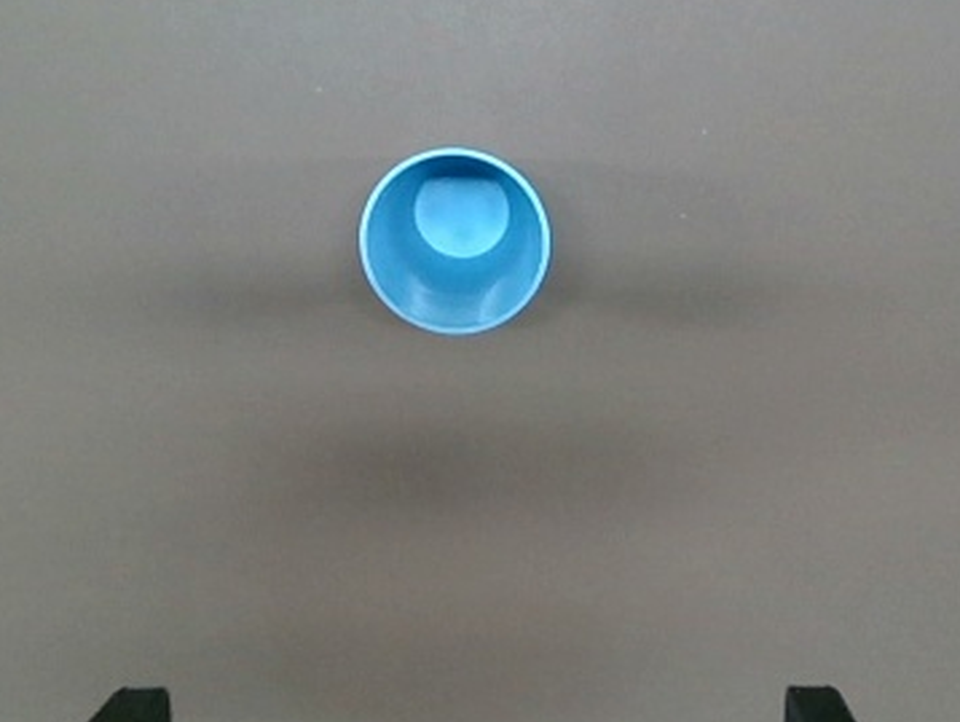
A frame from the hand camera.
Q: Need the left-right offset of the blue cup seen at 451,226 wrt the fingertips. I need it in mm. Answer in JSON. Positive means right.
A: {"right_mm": -39}
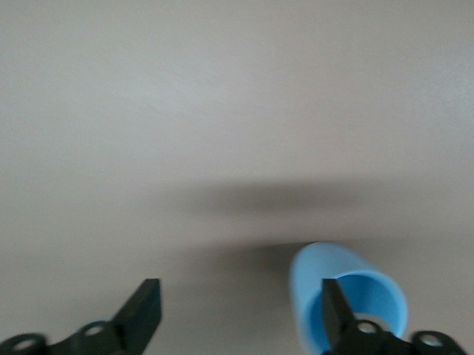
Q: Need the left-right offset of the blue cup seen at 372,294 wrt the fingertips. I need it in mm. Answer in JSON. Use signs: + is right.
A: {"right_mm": 105}
